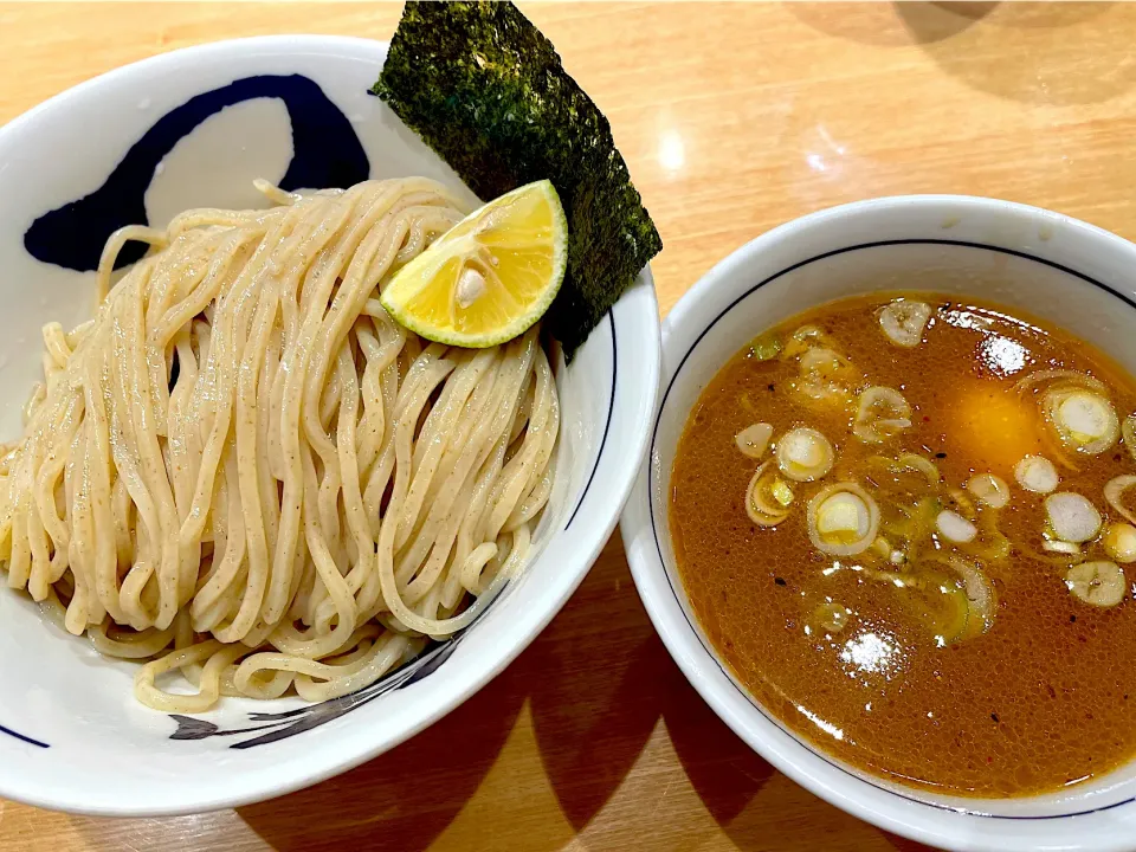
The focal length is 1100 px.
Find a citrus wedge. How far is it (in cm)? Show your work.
Location: (485, 272)
Endpoints: (407, 327), (563, 215)
Size in pixels = sqrt((563 - 407)**2 + (327 - 215)**2) = 192 px
Actual size ~ 4.2 cm
Depth = focal length * actual size / size in pixels = 1100 * 4.2 / 192 = 24.1 cm
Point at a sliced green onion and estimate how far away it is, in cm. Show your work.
Location: (1080, 419)
Endpoints: (1045, 394), (1115, 443)
Size in pixels = sqrt((1115 - 1045)**2 + (443 - 394)**2) = 85 px
Actual size ~ 2.0 cm
Depth = focal length * actual size / size in pixels = 1100 * 2.0 / 85 = 25.9 cm
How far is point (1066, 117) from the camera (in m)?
0.34
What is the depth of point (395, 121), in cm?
26.5
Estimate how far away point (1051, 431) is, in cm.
25.6
